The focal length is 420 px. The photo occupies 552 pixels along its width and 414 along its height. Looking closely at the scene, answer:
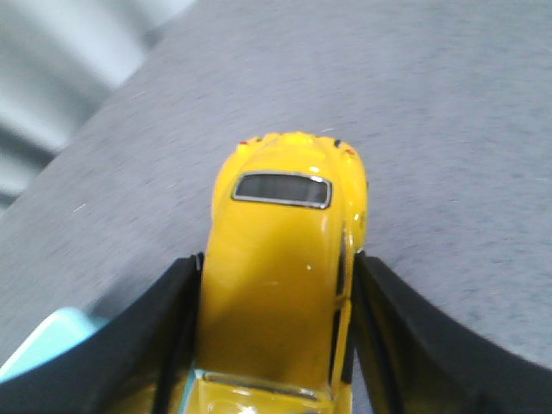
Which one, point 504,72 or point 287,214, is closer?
point 287,214

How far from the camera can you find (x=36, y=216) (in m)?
0.396

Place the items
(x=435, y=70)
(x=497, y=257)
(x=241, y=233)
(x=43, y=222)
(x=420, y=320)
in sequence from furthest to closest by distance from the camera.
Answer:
(x=43, y=222) > (x=435, y=70) > (x=497, y=257) > (x=241, y=233) > (x=420, y=320)

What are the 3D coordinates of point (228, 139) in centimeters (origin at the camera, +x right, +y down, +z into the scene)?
(-4.3, -4.4, 37.9)

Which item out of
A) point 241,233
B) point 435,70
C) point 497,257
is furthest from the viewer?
point 435,70

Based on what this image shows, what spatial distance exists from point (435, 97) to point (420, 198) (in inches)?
3.49

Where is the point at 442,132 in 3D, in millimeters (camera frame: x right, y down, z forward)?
(133, -44, 339)

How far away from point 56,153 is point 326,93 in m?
0.268

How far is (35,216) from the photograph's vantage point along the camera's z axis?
1.300ft

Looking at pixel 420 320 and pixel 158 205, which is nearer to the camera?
pixel 420 320

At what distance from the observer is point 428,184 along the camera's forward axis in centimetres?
32.8

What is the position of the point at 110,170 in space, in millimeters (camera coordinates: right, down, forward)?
(-154, -16, 395)

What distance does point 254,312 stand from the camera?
104 mm

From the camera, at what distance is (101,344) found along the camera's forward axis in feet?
0.249

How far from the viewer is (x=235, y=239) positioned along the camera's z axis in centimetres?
10.8

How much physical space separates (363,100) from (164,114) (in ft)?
0.609

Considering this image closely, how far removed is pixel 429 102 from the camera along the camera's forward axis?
1.149ft

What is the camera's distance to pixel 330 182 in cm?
11.5

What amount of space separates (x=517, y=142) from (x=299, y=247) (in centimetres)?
28.5

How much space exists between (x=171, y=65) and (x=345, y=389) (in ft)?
1.225

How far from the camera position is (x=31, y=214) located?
398 mm

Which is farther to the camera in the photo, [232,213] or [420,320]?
[232,213]

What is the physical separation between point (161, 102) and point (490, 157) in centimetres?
29.2
